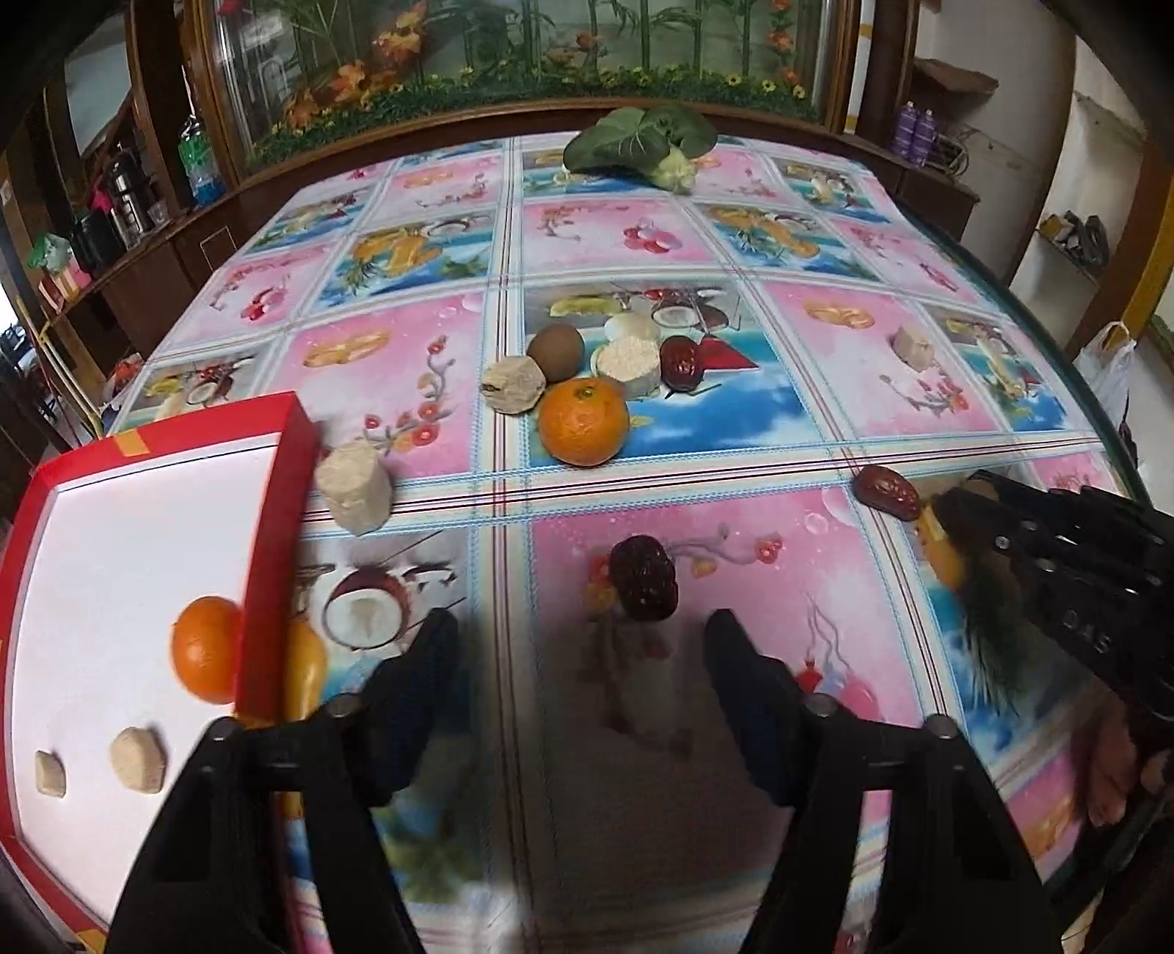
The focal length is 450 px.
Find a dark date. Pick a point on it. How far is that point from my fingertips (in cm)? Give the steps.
Where the fingertips would meet: at (581, 614), depth ≈ 13.1 cm
Dark date: at (642, 574), depth ≈ 12.8 cm
Forward = object depth - fingertip depth = 12.8 - 13.1 = -0.3 cm
Right of the fingertips ≈ 1.7 cm
Down from the fingertips ≈ -1.2 cm
Straight-line distance = sqrt(forward^2 + right^2 + down^2) = sqrt((-0.3)^2 + 1.7^2 + (-1.2)^2) = 2.1 cm
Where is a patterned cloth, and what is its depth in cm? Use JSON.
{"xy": [580, 803], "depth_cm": 10.4}
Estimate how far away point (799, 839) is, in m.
0.044
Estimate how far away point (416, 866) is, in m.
0.090
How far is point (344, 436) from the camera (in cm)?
17.9
